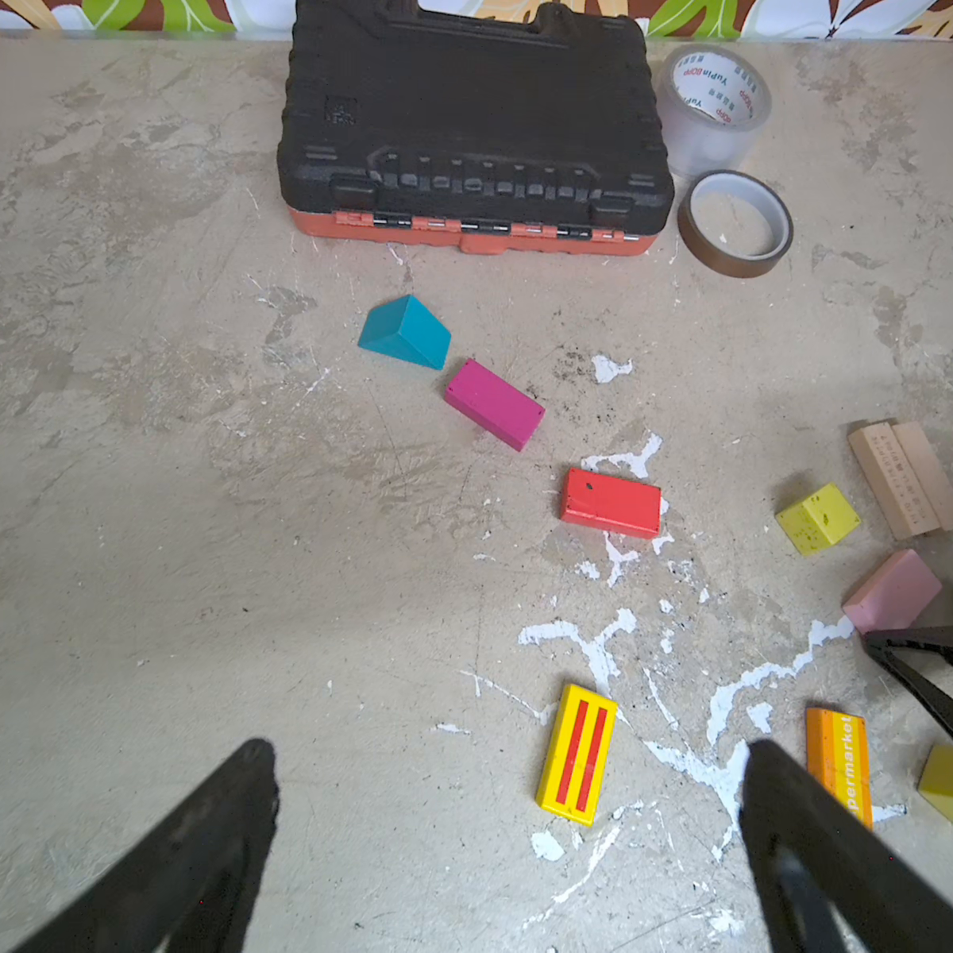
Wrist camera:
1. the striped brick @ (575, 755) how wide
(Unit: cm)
3.1 cm
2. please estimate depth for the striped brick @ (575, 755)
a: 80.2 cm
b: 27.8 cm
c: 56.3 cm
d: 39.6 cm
b
